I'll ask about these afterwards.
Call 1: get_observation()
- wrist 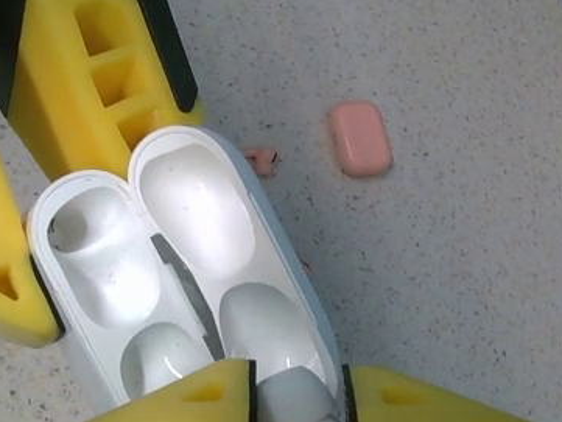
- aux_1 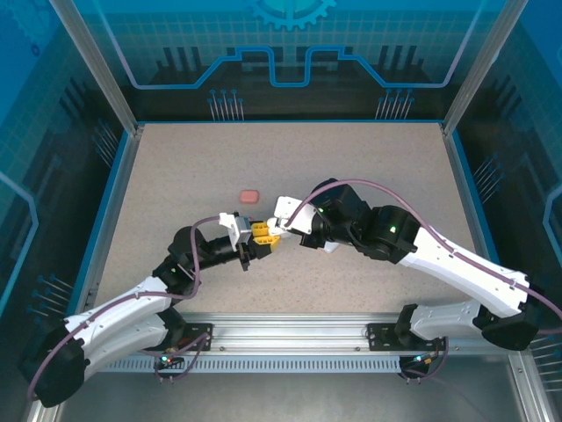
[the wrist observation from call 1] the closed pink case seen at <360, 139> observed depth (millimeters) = 458
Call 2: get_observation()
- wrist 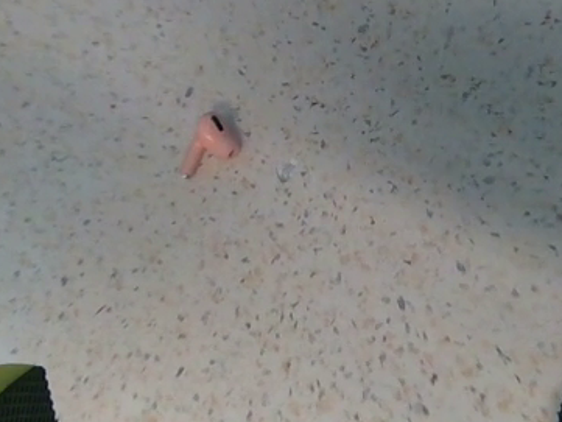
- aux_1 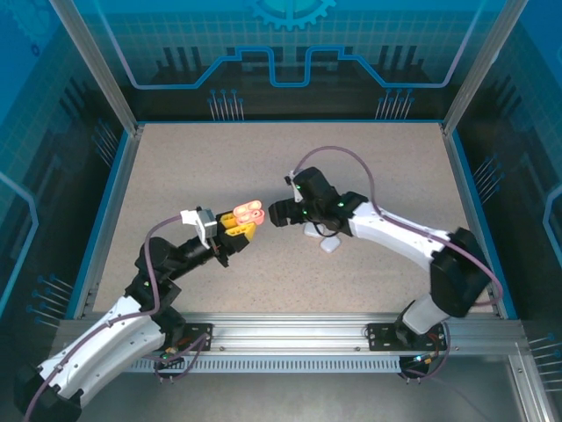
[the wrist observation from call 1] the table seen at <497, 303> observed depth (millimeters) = 495
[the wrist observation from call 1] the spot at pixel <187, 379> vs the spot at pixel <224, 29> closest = spot at pixel <187, 379>
